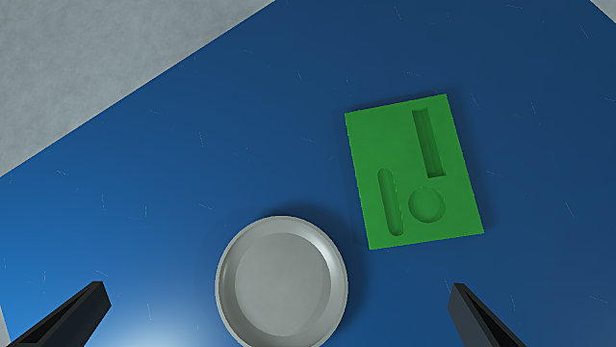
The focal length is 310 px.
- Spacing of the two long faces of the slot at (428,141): 22mm
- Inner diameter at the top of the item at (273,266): 157mm
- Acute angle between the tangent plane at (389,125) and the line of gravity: 90 deg
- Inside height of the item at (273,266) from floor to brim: 14mm
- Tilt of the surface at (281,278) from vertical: 90 deg
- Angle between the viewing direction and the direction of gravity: 15 deg
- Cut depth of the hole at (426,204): 4mm
